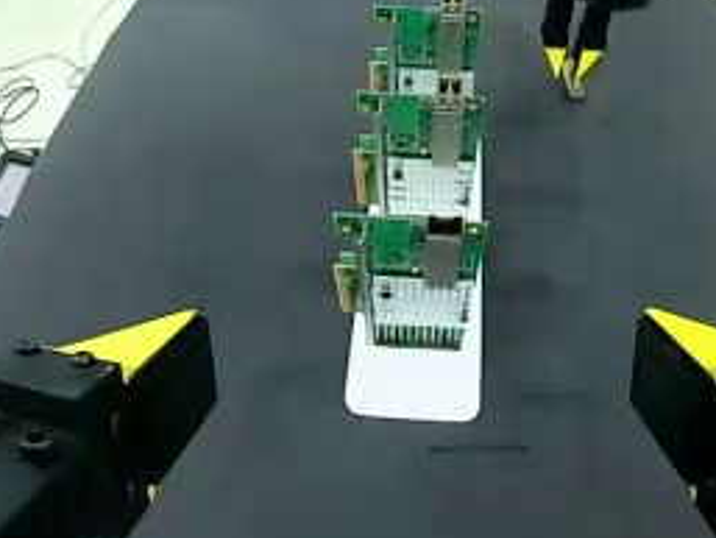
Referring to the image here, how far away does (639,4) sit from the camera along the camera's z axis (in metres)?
0.366

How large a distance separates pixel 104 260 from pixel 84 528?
1.252 feet

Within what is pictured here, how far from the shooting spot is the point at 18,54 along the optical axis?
179.2cm

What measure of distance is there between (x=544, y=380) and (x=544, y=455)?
49 millimetres

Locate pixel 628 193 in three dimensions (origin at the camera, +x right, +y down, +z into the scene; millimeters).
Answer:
(202, -50, 409)

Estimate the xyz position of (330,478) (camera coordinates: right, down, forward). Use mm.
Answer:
(-19, 124, 333)

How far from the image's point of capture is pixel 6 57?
179.1 cm

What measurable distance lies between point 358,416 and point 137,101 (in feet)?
1.133

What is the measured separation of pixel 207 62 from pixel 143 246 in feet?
0.671

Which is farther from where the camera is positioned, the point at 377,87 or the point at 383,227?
the point at 377,87

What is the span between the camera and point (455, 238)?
0.231 meters

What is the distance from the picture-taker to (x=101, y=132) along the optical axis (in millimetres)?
486

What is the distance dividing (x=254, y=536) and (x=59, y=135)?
0.382m

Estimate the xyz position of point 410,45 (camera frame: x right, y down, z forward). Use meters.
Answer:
(0.031, -0.133, 0.335)

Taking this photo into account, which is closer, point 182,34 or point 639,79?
point 639,79

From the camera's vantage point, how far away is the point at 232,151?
0.463 metres

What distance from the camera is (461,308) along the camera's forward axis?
11.45 inches

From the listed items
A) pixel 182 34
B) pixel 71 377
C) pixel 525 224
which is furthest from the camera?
pixel 182 34

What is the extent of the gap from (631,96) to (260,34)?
356 millimetres

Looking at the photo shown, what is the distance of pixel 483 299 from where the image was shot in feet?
1.253

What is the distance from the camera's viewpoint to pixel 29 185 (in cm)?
46.0

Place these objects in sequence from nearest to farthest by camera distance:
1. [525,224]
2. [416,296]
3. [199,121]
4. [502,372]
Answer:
[416,296], [502,372], [525,224], [199,121]

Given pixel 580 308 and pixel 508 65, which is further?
pixel 508 65
